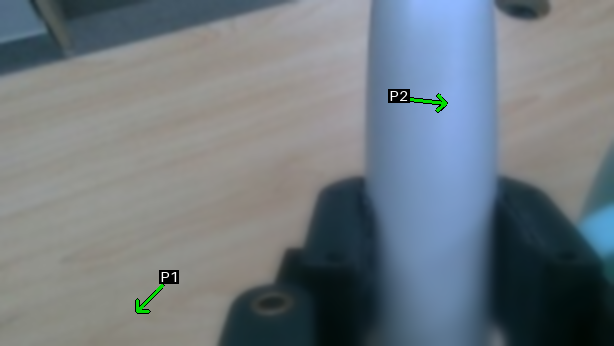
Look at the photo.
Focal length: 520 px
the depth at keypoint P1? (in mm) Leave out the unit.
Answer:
280
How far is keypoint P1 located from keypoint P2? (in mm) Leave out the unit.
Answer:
239
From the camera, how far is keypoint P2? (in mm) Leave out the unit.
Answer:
86
